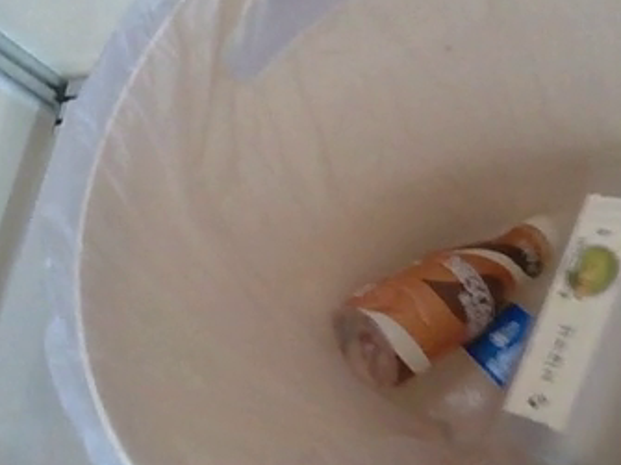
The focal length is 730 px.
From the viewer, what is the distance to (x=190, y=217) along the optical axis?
1.063 ft

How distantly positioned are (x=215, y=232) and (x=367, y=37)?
114 mm

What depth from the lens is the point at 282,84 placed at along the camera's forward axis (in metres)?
0.342

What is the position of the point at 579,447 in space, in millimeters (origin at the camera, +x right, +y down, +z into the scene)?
(130, 104, 344)

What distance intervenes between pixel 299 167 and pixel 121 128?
0.107 metres

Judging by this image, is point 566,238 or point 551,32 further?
point 566,238

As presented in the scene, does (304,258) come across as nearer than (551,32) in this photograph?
No

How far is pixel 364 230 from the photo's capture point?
0.427m

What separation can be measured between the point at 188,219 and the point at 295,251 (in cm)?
8.1

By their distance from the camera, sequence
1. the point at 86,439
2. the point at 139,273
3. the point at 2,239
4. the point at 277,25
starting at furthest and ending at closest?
the point at 2,239 > the point at 277,25 > the point at 139,273 > the point at 86,439

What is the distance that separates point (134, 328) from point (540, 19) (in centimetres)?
22.1

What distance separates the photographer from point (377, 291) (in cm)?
42.0

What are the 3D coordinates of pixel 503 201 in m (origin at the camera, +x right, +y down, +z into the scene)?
(0.120, -0.019, 0.460)

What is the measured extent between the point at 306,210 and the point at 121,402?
169 millimetres

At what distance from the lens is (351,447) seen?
343 millimetres

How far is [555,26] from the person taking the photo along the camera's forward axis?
13.04 inches

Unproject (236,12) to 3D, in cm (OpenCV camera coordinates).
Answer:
(-3.1, -9.1, 31.0)

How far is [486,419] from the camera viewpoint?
1.400 ft

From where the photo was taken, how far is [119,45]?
0.970ft

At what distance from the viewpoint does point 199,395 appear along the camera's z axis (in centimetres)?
29.7

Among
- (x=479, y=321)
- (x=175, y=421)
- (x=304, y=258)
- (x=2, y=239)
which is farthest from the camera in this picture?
(x=2, y=239)

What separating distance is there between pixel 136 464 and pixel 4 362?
0.563m
